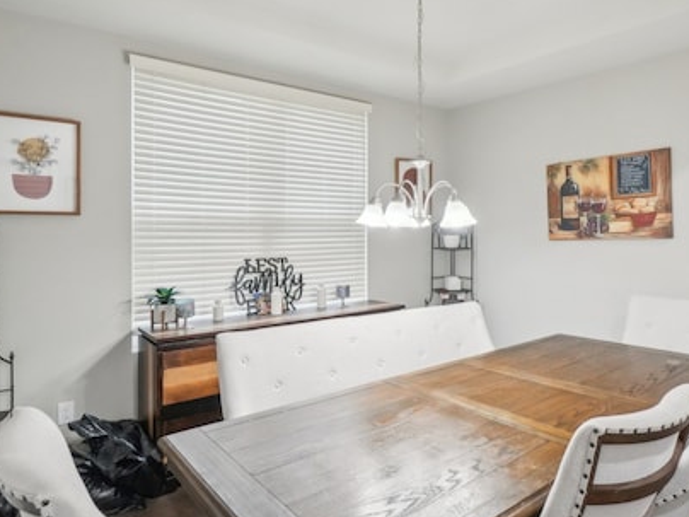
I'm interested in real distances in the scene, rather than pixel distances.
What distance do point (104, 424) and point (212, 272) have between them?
108 centimetres

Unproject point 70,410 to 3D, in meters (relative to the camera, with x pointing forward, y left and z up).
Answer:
(2.92, 1.50, -0.84)

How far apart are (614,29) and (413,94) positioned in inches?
66.3

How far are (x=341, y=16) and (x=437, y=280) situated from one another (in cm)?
248

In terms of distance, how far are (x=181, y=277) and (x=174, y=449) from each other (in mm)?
1946

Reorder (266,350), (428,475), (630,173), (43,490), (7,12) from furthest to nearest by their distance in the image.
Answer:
(630,173)
(7,12)
(266,350)
(428,475)
(43,490)

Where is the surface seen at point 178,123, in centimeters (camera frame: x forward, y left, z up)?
(328, 106, 87)

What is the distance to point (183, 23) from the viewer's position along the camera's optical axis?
112 inches

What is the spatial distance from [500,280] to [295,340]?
2496 millimetres

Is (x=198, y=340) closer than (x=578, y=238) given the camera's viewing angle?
Yes

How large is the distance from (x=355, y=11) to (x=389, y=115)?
1328 millimetres

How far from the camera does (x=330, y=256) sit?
3.93 m

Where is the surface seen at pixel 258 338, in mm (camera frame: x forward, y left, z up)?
(2152, 356, -337)

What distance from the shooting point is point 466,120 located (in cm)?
446

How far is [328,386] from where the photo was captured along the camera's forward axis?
2.27 meters

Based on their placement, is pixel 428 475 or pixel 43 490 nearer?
pixel 43 490

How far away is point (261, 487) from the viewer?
124cm

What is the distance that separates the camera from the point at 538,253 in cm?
386

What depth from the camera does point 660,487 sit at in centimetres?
111

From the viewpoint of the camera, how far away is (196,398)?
2.91 meters

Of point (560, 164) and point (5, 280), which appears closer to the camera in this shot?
point (5, 280)

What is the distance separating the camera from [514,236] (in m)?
4.04

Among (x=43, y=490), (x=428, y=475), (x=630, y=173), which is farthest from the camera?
(x=630, y=173)
